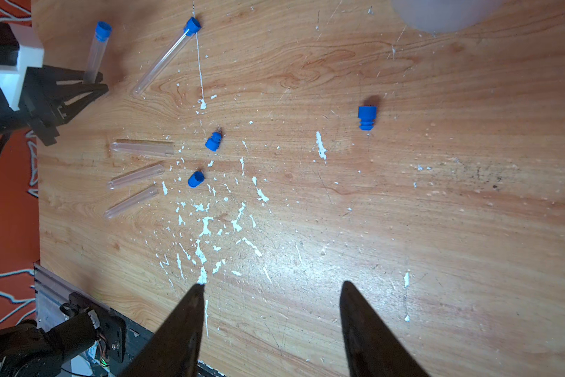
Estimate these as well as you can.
**Question:** Of the bare tube at (x=140, y=197) and the blue stopper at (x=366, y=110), which would the gripper's fingertips have to travel farther to reach?
a) the bare tube
b) the blue stopper
**Answer:** a

**Question:** What camera-frame translation would place the stoppered test tube at (x=192, y=27) exactly where the bare tube at (x=140, y=197) is (left/right, up/down, forward/back)?
a) right by 11.1 centimetres / down by 22.3 centimetres / forward by 7.6 centimetres
b) left by 11.1 centimetres / down by 22.3 centimetres / forward by 7.6 centimetres
c) left by 11.1 centimetres / up by 22.3 centimetres / forward by 7.6 centimetres
d) right by 11.1 centimetres / up by 22.3 centimetres / forward by 7.6 centimetres
**Answer:** b

